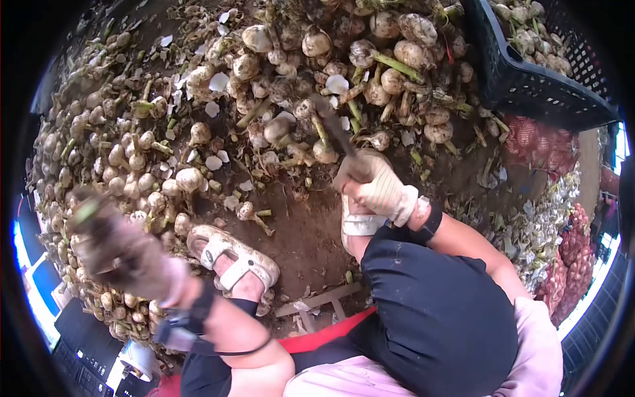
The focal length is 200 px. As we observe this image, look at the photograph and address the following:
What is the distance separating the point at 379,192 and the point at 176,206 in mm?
465

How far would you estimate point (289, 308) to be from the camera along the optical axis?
21.28 inches

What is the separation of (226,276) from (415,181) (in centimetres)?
48.3

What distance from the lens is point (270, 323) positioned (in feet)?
1.873

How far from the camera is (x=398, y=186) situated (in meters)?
0.269

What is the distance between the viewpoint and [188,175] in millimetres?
348

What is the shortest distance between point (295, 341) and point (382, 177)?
0.423 m

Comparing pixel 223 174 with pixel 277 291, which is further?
pixel 277 291

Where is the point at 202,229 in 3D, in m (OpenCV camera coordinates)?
(-0.275, 0.051, 0.400)

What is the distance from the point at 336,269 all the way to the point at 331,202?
0.189 metres

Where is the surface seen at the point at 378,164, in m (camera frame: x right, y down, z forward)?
(0.072, -0.056, 0.262)

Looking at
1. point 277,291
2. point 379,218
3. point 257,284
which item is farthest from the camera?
point 277,291

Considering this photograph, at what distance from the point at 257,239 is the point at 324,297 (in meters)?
0.253

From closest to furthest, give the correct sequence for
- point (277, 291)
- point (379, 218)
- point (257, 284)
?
point (379, 218)
point (257, 284)
point (277, 291)

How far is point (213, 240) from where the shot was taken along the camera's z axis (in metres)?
0.407

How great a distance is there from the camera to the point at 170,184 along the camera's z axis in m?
0.362

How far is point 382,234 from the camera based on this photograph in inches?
12.48

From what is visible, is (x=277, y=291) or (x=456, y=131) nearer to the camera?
(x=456, y=131)

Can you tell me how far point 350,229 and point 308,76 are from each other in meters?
0.292

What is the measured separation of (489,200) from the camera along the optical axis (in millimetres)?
459

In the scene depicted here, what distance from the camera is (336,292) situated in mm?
539

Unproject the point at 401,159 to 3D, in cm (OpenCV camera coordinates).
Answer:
(16.5, -10.1, 40.8)
